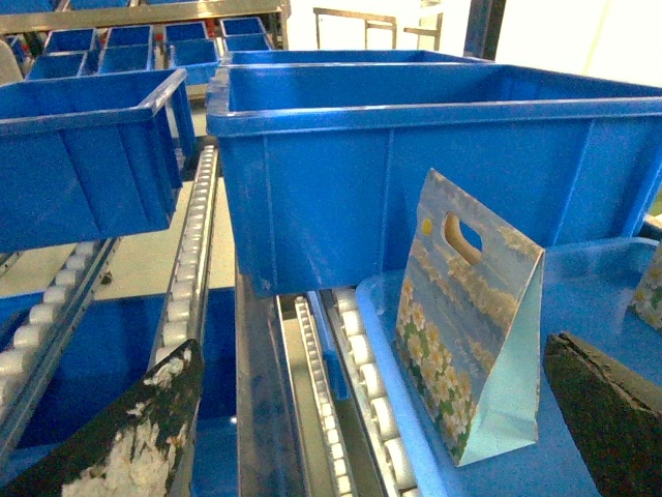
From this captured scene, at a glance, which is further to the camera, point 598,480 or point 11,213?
point 11,213

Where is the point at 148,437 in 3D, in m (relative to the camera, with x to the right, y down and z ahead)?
(-0.035, 0.033, 0.075)

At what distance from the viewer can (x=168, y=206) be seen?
0.615 metres

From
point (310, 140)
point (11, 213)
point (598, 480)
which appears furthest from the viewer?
point (11, 213)

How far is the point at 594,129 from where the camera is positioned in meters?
0.391

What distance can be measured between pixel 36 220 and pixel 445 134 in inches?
20.62

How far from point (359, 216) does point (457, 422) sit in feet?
0.627

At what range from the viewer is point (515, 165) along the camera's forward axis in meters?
0.394

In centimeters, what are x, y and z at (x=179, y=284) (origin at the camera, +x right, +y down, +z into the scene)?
(-18.5, 3.0, 47.7)

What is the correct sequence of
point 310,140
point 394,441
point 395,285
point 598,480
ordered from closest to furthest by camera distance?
point 598,480
point 394,441
point 310,140
point 395,285

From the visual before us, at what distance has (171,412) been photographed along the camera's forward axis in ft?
0.271

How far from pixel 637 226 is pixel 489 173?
0.209 meters

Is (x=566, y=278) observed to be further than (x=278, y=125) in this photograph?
Yes

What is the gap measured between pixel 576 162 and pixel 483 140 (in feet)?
0.372

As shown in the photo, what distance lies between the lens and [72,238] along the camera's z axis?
1.856 ft

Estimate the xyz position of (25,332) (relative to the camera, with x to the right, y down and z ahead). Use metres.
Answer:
(-0.317, 0.076, 0.416)

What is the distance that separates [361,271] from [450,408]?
0.569 feet

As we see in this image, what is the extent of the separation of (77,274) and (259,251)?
29.1 cm

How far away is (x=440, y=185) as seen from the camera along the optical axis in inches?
10.56

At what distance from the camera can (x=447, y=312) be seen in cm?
26.6

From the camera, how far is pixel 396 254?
1.352ft

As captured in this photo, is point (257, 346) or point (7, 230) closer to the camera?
point (257, 346)

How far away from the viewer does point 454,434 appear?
0.262 m
